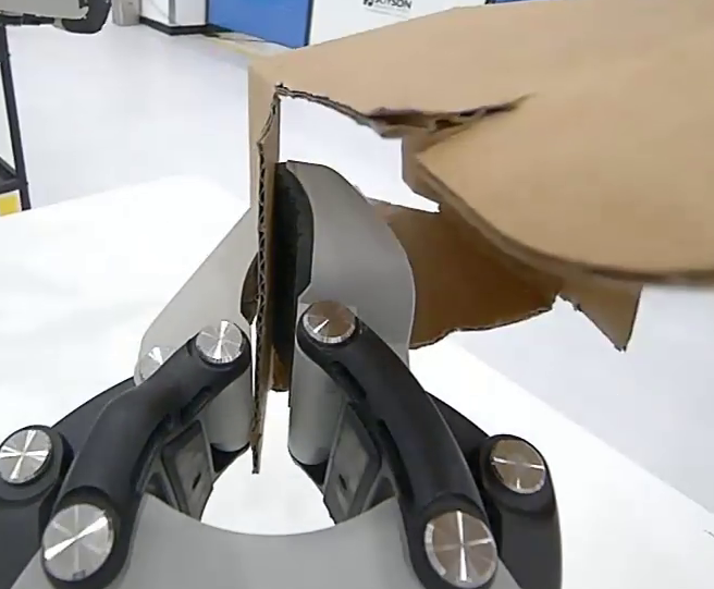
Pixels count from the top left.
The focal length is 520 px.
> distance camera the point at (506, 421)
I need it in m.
I'd say 0.419m.
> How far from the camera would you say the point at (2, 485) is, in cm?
6.7cm, roughly.
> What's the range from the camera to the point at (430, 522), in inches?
Somewhere near 2.7in.
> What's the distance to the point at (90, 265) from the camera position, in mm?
It's about 475mm away.
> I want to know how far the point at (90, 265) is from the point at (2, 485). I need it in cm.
Roughly 46.5cm in a straight line.
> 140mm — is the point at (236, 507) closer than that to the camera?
No.
